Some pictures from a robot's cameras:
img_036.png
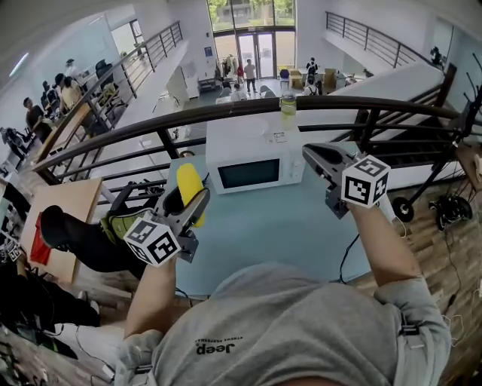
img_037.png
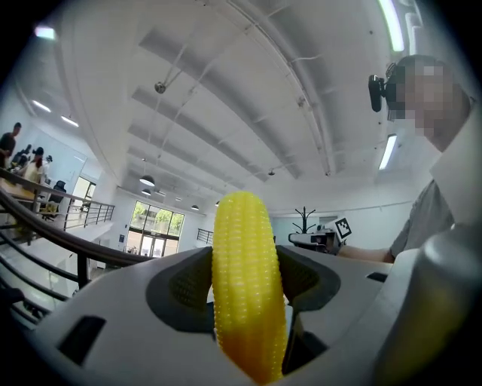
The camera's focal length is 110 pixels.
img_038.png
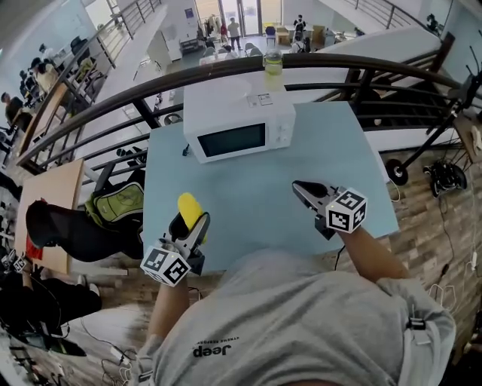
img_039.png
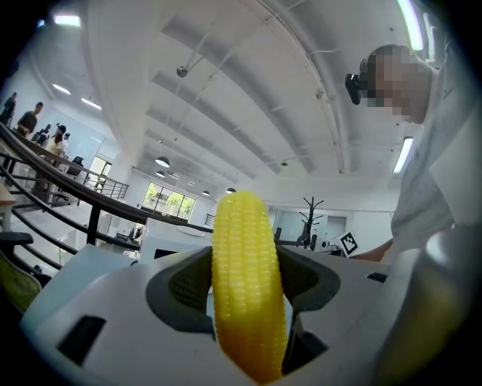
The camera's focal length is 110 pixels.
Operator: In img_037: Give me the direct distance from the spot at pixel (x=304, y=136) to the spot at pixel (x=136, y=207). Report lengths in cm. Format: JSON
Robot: {"value_cm": 898}
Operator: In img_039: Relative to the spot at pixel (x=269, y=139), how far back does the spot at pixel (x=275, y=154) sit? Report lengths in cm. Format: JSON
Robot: {"value_cm": 66}
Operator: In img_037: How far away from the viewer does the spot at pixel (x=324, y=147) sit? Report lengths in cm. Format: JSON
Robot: {"value_cm": 234}
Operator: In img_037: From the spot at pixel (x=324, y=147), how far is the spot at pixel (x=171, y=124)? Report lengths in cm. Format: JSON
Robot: {"value_cm": 415}
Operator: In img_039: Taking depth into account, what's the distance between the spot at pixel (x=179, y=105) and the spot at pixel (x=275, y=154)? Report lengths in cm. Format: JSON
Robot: {"value_cm": 357}
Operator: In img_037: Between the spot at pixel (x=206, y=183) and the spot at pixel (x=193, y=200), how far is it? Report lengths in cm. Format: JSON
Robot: {"value_cm": 202}
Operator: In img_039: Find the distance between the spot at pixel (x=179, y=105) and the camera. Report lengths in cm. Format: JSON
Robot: {"value_cm": 266}
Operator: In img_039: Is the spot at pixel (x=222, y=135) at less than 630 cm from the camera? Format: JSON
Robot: {"value": true}
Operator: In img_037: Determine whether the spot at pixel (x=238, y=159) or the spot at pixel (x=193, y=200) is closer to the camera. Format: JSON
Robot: {"value": "spot at pixel (x=238, y=159)"}
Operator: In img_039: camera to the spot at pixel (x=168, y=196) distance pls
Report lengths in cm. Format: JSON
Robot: {"value_cm": 651}
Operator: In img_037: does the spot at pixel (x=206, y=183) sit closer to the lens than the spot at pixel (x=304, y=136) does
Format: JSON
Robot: {"value": false}
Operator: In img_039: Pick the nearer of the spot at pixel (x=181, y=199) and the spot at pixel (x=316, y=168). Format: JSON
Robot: {"value": "spot at pixel (x=316, y=168)"}
